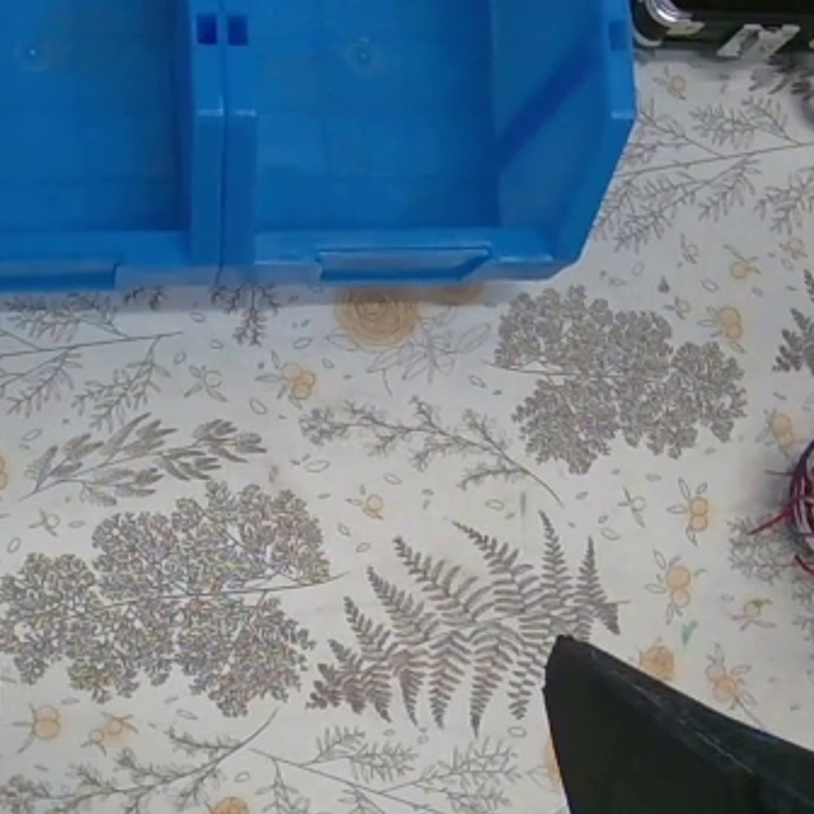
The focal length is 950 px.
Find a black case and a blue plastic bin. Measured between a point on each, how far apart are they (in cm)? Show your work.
Black case: at (752, 20), depth ≈ 43.4 cm
Blue plastic bin: at (430, 105), depth ≈ 44.7 cm
Gap in the image plane ≈ 15.1 cm
Depth gap = 44.7 − 43.4 = 1.3 cm
Distance = √(gap in the image plane² + depth gap²) = √(15.1² + 1.3²) = 15.2 cm
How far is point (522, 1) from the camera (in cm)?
41.4
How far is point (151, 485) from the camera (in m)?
0.43
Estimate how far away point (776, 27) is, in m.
0.44
